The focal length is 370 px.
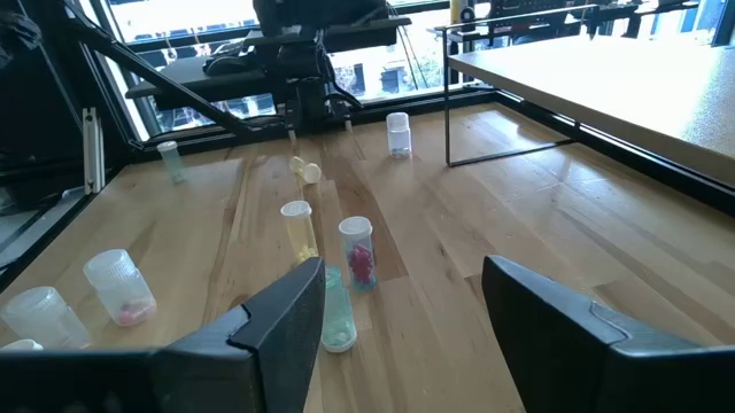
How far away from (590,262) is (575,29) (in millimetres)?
2813

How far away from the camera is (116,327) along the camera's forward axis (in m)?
0.321

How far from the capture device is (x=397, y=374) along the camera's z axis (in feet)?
0.840

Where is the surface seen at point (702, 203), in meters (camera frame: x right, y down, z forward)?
(0.348, -0.004, 0.390)

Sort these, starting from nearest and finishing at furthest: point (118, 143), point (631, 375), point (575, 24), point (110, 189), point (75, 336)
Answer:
point (631, 375) < point (75, 336) < point (110, 189) < point (118, 143) < point (575, 24)

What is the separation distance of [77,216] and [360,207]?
407 mm

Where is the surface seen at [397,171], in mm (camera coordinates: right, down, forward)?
(34, -51, 531)

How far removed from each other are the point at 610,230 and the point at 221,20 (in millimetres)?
2674

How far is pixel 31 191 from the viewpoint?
669 millimetres

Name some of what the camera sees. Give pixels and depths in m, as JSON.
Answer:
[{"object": "bottles", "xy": [355, 255], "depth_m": 0.310}]

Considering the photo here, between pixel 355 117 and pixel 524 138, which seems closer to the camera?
pixel 524 138

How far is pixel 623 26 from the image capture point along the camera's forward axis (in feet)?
8.779

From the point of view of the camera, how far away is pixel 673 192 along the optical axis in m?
0.415

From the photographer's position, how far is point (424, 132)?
0.661m

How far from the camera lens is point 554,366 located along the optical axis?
73 millimetres

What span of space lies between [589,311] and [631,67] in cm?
34.8

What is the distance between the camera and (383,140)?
0.648 m
